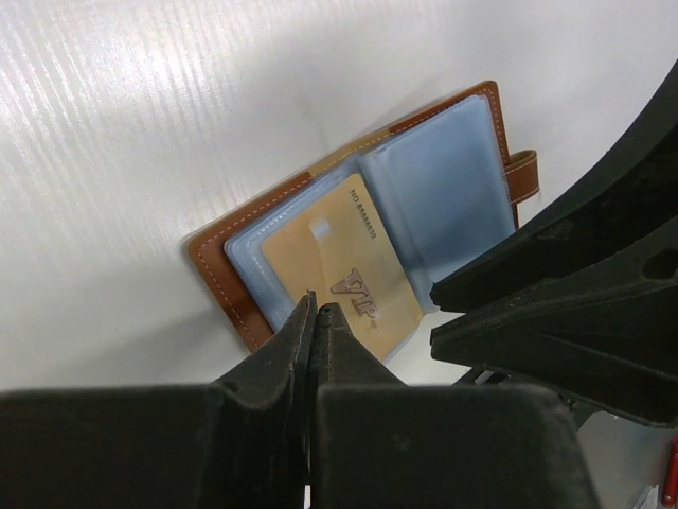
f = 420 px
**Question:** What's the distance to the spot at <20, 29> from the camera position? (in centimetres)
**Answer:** Roughly 11.3 centimetres.

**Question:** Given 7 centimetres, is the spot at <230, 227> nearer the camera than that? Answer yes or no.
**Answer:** No.

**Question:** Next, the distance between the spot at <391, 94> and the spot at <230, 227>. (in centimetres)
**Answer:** Roughly 9.7 centimetres.

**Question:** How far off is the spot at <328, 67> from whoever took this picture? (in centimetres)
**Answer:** Roughly 16.8 centimetres.

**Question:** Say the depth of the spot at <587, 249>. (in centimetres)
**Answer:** Roughly 14.7 centimetres.

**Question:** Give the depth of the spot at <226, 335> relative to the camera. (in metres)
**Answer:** Roughly 0.165 metres.

